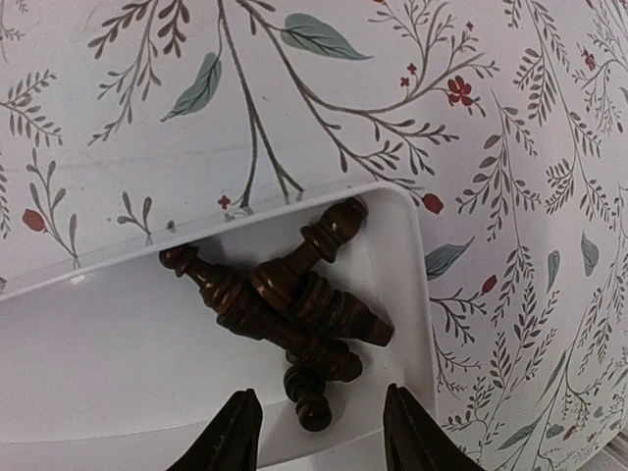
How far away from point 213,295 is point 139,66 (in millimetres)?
80

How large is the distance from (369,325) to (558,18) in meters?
0.190

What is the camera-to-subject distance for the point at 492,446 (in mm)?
166

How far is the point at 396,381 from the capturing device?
0.411 ft

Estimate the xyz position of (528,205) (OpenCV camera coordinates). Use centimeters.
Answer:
(10.0, -1.3, 13.5)

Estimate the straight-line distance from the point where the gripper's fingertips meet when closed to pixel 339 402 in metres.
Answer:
0.031

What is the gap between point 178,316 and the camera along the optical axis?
10.9 centimetres

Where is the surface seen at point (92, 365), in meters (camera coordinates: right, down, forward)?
(-0.087, 0.052, 0.104)

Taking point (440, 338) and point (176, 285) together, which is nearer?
point (176, 285)

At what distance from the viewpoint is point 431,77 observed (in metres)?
0.115

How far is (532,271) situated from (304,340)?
0.119 meters

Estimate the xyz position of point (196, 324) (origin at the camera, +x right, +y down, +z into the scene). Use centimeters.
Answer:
(-4.2, 3.2, 11.1)

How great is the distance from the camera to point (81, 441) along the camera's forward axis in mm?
107

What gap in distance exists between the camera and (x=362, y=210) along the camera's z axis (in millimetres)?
108

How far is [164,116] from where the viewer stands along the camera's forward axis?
98mm

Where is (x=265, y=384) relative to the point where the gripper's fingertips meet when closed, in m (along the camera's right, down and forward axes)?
(-0.021, 0.006, 0.027)

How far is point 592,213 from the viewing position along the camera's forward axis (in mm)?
149

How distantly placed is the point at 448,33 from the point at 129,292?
6.23 inches

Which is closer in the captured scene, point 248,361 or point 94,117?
point 94,117

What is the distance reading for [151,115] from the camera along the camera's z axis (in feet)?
0.318

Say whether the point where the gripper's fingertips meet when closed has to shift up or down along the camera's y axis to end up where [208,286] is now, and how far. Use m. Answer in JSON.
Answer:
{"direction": "up", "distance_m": 0.036}

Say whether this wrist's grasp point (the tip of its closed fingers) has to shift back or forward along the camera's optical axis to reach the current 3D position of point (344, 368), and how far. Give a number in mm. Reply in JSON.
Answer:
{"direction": "forward", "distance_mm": 18}

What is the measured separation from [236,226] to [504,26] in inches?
5.79

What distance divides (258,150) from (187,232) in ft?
0.117
